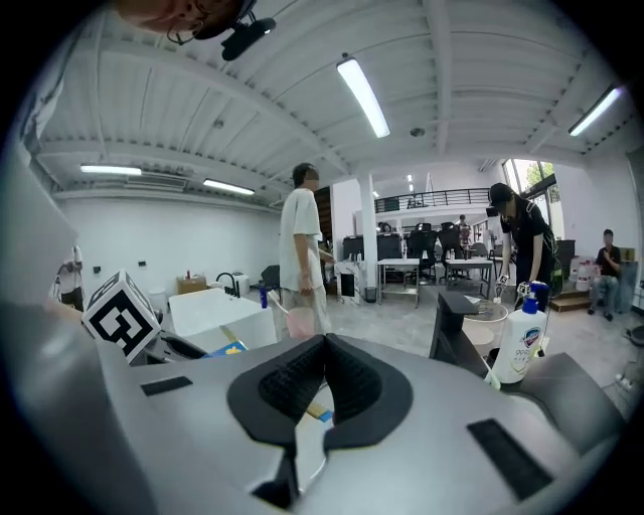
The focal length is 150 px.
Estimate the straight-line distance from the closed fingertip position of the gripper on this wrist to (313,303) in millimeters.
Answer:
982

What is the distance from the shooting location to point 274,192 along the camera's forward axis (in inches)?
175.69

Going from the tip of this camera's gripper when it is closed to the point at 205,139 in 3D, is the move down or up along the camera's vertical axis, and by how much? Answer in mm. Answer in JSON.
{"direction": "up", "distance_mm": 2082}

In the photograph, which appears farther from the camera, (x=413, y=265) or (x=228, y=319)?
(x=413, y=265)

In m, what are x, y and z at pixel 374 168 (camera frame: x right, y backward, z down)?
(1.105, -2.983, -1.993)

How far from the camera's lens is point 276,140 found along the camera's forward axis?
2237 mm

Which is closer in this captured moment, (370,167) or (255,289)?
(370,167)

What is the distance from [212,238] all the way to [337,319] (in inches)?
173.66

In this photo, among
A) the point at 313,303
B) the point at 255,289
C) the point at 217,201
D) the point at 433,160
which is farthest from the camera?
the point at 255,289

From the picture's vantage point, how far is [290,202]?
3.303ft

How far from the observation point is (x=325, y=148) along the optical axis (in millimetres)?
2493

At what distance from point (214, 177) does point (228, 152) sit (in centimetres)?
115.2

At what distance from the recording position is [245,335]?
1.12 metres

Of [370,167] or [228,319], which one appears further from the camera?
[370,167]

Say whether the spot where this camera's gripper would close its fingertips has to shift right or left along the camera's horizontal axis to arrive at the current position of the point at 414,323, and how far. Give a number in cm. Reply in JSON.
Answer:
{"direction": "right", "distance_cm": 134.5}

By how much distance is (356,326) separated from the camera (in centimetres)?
215.3

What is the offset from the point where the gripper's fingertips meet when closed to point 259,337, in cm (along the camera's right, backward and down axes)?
(-58.4, -111.4, 65.8)

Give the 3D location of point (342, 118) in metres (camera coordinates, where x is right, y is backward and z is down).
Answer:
(0.272, -1.818, -2.138)

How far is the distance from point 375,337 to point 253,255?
498.2cm

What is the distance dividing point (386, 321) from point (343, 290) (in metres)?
1.20

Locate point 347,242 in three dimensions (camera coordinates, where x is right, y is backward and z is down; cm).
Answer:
(57.6, -377.5, -39.6)

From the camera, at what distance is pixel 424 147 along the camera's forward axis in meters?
2.33

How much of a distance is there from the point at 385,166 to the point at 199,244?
540.3 centimetres

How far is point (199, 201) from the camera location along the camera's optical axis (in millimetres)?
3457

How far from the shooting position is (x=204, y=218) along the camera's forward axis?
388.4 cm

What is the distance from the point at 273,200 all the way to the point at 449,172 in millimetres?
8339

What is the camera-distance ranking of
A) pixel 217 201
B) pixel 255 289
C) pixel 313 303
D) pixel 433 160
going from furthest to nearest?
pixel 255 289
pixel 217 201
pixel 433 160
pixel 313 303
